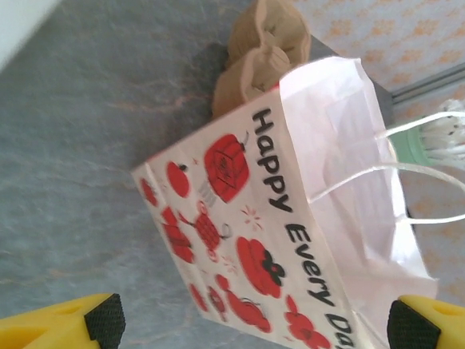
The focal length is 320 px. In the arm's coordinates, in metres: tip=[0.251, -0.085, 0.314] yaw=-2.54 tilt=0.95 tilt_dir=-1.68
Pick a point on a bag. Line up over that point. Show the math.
Bag: pixel (293, 257)
Going straight down, the gripper lands at: (56, 276)
Error right in the picture ≈ 0.098 m
Error up in the picture ≈ 0.016 m
Picture right, in the arm's axes = (cos(yaw), sin(yaw)) = (cos(-2.54), sin(-2.54)) = (-0.824, -0.566)
Picture up, in the arm's axes = (-sin(yaw), cos(yaw)) = (0.566, -0.824)
Move = error right × picture right + error up × picture up = 0.098 × (-0.824, -0.566) + 0.016 × (0.566, -0.824) = (-0.072, -0.069) m
Target = tip + move = (0.251, -0.085) + (-0.072, -0.069) = (0.179, -0.154) m
Length of the move = √((-0.072)² + (-0.069)²) = 0.100 m
Already lined up (within 0.02 m)? 0.100 ≥ 0.02, so no
